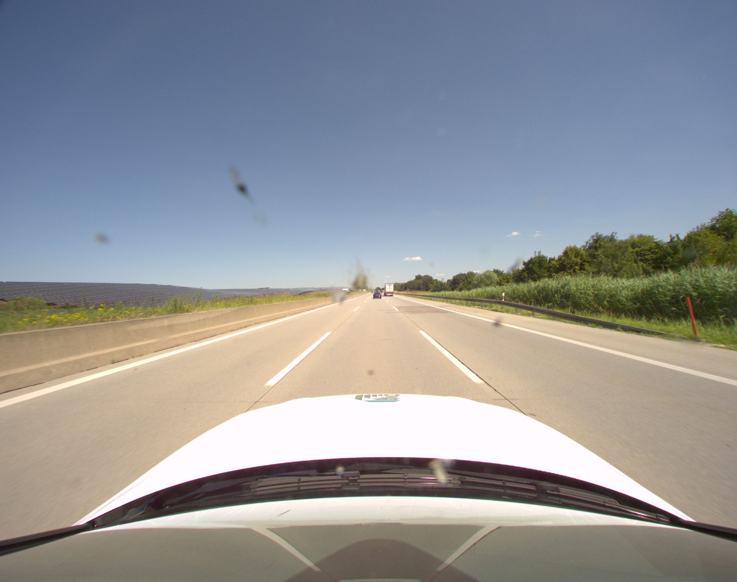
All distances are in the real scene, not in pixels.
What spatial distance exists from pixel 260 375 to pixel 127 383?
215 centimetres

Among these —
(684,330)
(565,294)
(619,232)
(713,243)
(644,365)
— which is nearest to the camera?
(644,365)

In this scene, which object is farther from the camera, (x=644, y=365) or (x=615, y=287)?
(x=615, y=287)

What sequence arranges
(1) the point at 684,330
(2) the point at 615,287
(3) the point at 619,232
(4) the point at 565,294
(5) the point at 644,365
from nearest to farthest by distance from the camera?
(5) the point at 644,365
(1) the point at 684,330
(2) the point at 615,287
(4) the point at 565,294
(3) the point at 619,232

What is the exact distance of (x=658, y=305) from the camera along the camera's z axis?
12.3 meters

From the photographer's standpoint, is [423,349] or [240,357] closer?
[240,357]

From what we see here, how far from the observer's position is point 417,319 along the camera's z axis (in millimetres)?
14644

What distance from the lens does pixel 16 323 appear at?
544 centimetres

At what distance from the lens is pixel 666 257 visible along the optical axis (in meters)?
29.3

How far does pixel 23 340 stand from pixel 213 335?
17.4 feet

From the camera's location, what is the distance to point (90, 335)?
5918 millimetres

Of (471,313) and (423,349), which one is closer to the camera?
(423,349)

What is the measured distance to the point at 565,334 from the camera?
9.19 meters

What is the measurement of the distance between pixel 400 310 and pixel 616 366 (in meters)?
16.6

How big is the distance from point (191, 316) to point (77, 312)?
2604 mm

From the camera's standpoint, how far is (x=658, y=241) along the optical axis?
3058 cm

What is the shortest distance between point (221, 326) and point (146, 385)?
6.49 m

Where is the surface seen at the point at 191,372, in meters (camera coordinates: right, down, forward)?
(-3.51, 1.60, 5.32)

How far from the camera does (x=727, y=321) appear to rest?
396 inches

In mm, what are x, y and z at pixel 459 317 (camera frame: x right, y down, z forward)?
(4842, 1565, 15591)

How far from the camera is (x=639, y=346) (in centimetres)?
712

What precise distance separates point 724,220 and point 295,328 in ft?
147

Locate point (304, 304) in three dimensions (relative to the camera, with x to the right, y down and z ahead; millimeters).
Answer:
(-5847, 1221, 23205)
